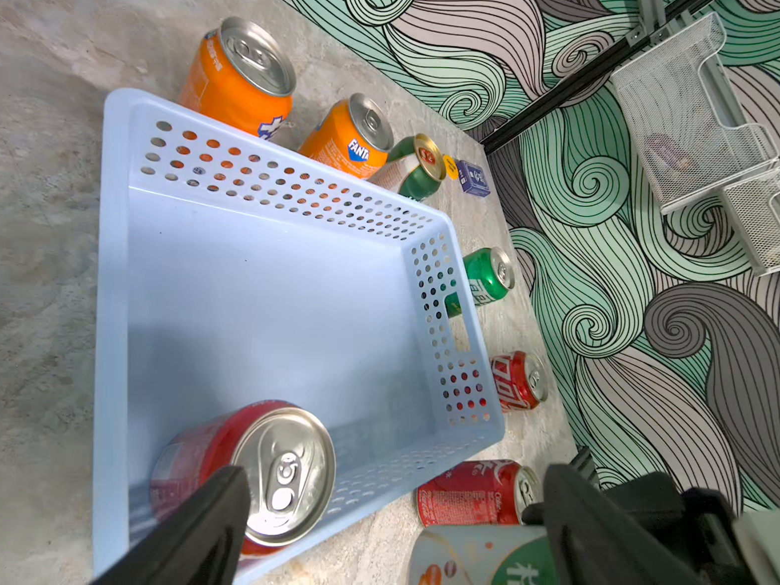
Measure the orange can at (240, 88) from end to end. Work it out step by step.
True span ≈ 6.8 cm
Opposite edges: (226, 123), (264, 30)
Span in pixels = √((264 - 226)² + (123 - 30)²) = 100 px
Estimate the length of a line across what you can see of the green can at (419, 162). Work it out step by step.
True span ≈ 6.8 cm
Opposite edges: (397, 192), (434, 143)
Span in pixels = √((434 - 397)² + (192 - 143)²) = 61 px
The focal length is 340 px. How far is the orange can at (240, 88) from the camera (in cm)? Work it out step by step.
Distance = focal length × true span / span in pixels = 340 × 6.8 / 100 = 23.1 cm
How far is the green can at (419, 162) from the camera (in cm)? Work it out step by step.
Distance = focal length × true span / span in pixels = 340 × 6.8 / 61 = 37.9 cm
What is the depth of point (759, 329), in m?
0.572
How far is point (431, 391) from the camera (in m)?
0.415
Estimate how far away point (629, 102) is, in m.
0.639
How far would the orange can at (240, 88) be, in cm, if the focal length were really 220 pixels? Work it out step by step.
Distance = focal length × true span / span in pixels = 220 × 6.8 / 100 = 15.0 cm
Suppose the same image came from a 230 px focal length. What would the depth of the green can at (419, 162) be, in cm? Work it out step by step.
Distance = focal length × true span / span in pixels = 230 × 6.8 / 61 = 25.6 cm
